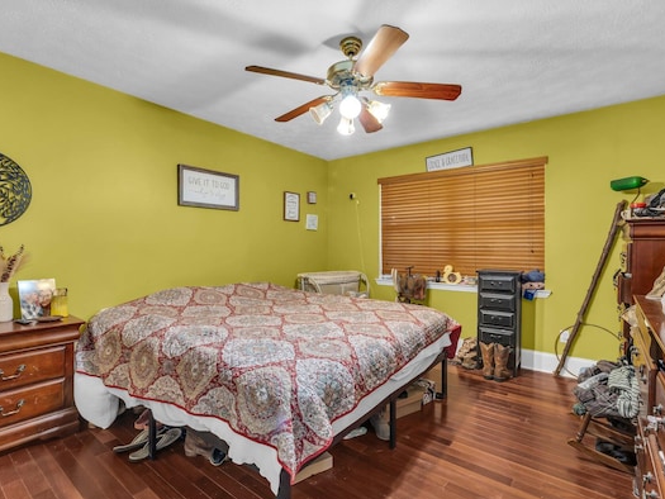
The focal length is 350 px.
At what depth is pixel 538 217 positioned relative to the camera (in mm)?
3599

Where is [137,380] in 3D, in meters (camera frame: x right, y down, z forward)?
(-1.17, 0.79, 2.03)

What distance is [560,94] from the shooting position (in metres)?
2.95

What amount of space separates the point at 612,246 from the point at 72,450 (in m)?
4.40

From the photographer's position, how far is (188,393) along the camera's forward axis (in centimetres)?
175

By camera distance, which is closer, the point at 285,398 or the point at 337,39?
the point at 285,398

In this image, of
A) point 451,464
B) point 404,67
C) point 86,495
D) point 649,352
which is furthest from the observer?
point 404,67

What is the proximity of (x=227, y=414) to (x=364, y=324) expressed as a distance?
42.7 inches

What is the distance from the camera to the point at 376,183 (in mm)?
4644

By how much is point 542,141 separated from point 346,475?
136 inches

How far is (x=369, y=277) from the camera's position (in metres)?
4.75

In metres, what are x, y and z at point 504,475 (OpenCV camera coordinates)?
(0.94, 1.24, 1.95)

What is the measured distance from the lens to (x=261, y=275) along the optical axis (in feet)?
13.4

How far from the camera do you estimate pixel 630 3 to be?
183 cm

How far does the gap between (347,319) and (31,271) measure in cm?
227

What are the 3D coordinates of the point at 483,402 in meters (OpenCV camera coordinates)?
(1.21, 1.23, 2.87)

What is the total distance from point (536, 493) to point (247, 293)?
2.51 meters

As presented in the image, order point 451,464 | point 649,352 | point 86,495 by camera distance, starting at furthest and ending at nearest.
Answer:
point 451,464
point 86,495
point 649,352

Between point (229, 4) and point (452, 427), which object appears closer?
point (229, 4)

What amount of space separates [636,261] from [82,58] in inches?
152

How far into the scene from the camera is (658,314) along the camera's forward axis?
4.71 feet

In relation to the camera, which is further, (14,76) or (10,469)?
(14,76)

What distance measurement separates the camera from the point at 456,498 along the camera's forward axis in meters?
1.77
